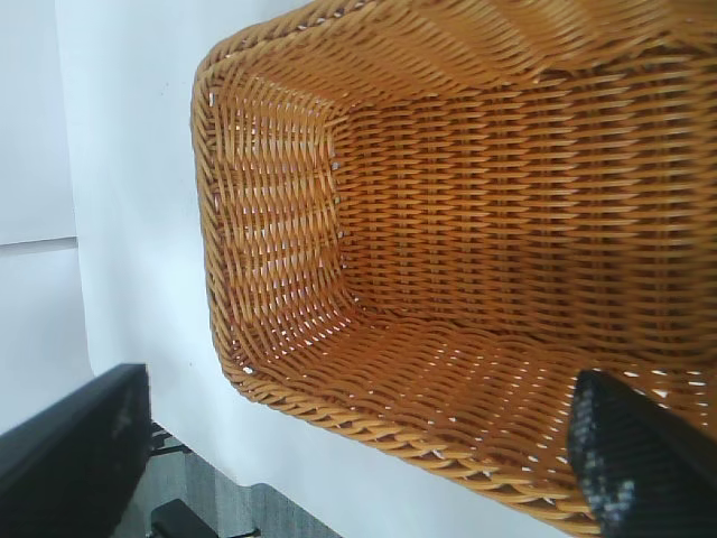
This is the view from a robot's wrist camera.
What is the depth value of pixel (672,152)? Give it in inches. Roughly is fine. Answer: Approximately 9 in.
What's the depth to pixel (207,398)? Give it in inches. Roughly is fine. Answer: It's about 20 in away.
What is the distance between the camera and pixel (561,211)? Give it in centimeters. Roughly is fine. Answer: The depth is 26 cm.
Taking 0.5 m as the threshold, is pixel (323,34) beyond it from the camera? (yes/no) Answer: no
